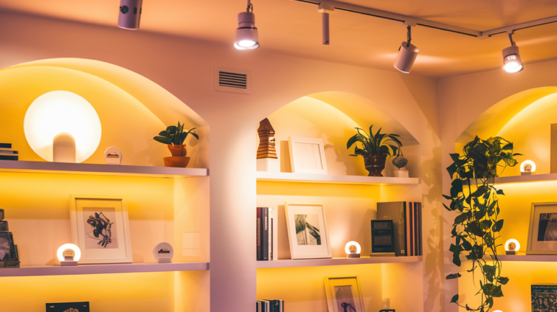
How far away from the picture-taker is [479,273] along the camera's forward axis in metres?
4.89

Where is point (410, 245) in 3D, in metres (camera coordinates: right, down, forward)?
(1.00, 0.68, 4.76)

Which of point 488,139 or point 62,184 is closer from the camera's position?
point 62,184

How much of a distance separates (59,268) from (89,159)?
30.1 inches

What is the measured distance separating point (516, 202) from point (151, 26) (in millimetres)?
3125

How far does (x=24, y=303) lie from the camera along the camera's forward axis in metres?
3.61

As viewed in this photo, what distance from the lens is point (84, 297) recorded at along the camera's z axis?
149 inches

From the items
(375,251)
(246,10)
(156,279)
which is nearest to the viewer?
(246,10)

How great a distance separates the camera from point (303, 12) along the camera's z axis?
3349 mm

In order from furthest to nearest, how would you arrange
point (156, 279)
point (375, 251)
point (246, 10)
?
point (375, 251)
point (156, 279)
point (246, 10)

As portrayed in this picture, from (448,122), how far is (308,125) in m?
1.13

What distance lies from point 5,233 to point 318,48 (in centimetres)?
217

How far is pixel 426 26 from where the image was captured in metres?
3.58

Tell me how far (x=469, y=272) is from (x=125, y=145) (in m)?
2.82

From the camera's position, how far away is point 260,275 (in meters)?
4.53

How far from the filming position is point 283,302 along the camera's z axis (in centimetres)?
422

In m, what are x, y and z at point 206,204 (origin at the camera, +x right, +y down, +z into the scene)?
(-0.44, 0.30, 3.86)

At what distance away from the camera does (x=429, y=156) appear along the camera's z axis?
16.2 ft

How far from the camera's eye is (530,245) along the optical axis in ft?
15.3

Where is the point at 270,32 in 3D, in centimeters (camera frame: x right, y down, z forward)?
(-5, -73, 372)

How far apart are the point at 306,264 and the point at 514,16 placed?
2.02m

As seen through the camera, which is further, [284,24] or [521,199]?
[521,199]

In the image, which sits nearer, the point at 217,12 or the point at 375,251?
the point at 217,12
